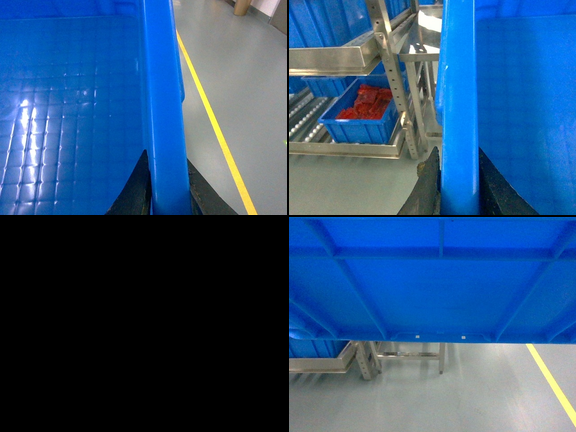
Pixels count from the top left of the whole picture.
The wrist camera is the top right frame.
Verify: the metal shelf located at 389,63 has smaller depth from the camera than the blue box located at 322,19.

no

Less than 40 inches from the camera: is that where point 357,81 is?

no

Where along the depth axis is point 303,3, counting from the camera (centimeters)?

56.5 centimeters or so.

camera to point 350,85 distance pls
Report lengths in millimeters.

Its depth is about 1246 millimeters.

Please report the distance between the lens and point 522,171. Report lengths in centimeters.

Close to 21.0 centimeters.

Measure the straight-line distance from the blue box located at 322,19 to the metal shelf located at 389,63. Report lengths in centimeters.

Around 26.8 centimeters.

